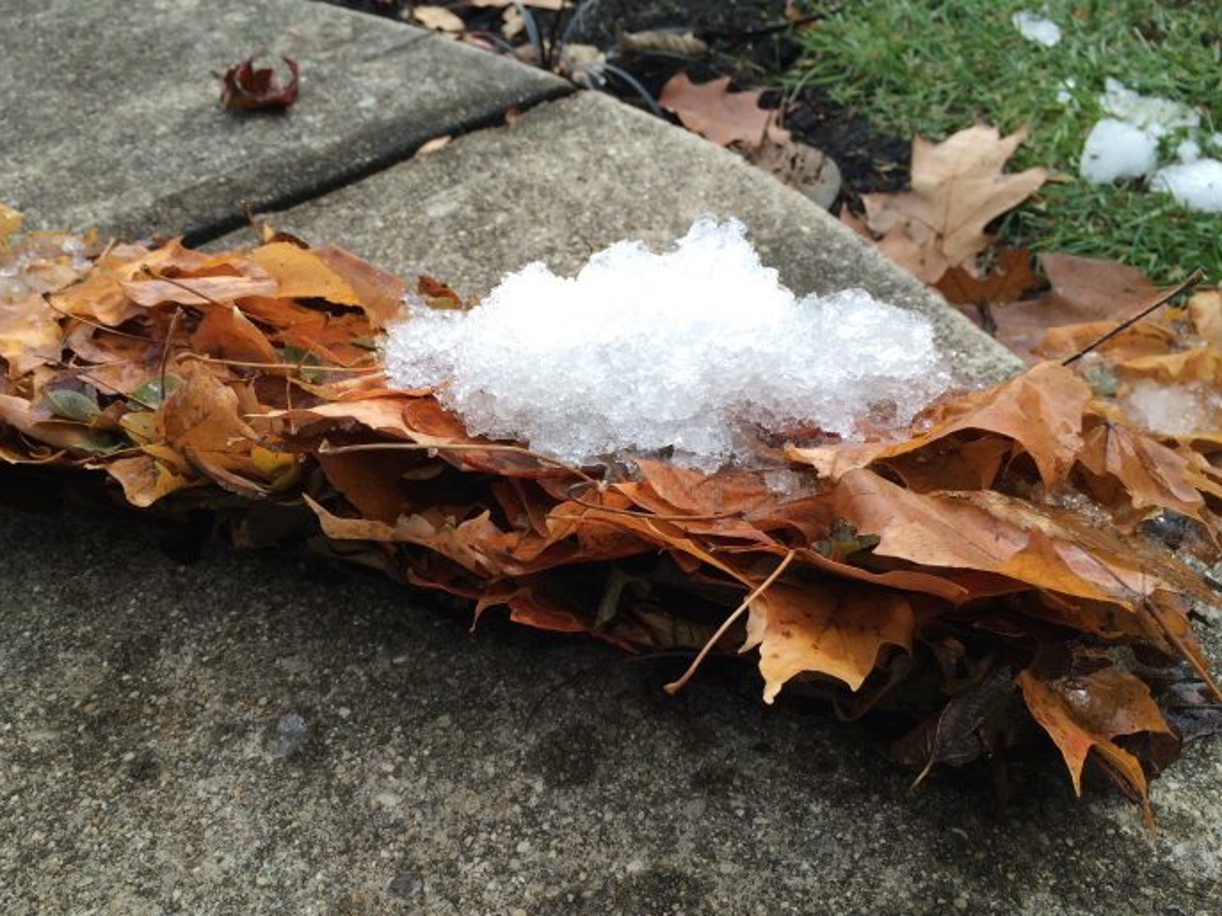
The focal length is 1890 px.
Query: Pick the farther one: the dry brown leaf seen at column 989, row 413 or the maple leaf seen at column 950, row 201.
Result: The maple leaf lies farther out.
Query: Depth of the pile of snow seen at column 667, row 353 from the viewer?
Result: That's 34 in.
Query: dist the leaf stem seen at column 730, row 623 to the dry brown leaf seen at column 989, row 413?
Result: It's about 6 in.
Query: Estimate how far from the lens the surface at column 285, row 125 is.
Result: Roughly 49 in.
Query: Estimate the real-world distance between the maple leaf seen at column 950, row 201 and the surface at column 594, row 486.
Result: Close to 24 in.
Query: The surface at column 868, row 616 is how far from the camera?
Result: Estimated at 31 in.
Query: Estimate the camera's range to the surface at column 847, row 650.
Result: That's 30 in.
